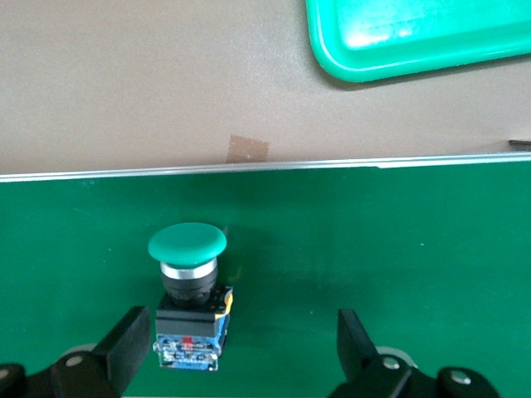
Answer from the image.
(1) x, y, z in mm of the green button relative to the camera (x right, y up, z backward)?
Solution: (-41, -23, -164)
